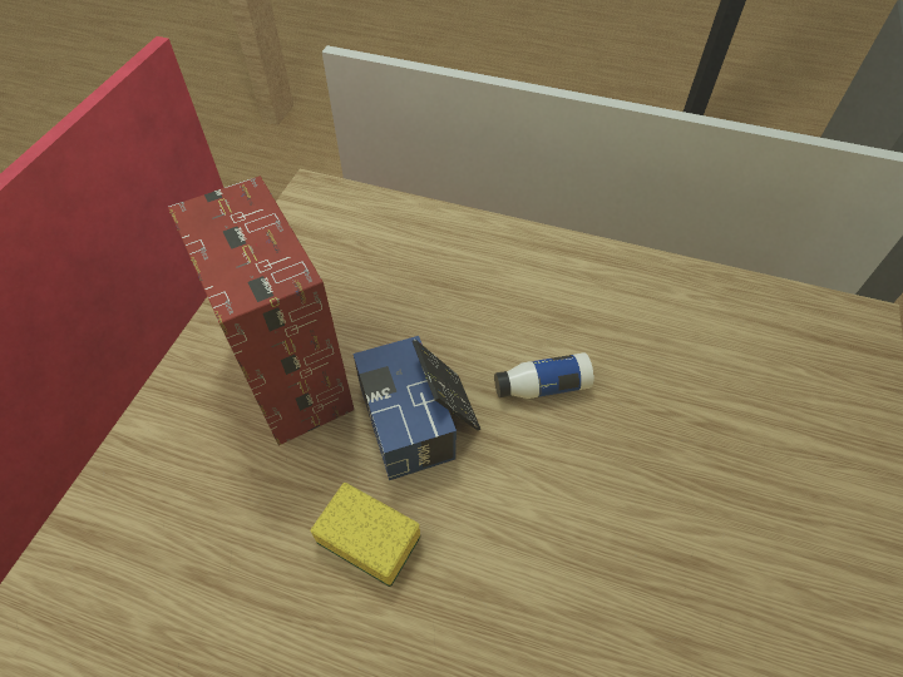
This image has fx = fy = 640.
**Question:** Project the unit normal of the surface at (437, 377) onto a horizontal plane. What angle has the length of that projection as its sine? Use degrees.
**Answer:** 62

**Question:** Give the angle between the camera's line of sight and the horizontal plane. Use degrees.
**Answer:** 54

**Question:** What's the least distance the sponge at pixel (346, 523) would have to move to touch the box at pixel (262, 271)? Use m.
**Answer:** 0.093

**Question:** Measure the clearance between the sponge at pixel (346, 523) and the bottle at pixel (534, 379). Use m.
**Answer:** 0.180

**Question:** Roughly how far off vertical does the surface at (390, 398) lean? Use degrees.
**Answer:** 90

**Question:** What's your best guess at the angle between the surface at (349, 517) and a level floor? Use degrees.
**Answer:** 0

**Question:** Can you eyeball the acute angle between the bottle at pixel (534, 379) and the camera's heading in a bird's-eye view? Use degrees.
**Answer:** 79

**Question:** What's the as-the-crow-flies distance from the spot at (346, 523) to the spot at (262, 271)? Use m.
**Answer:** 0.261

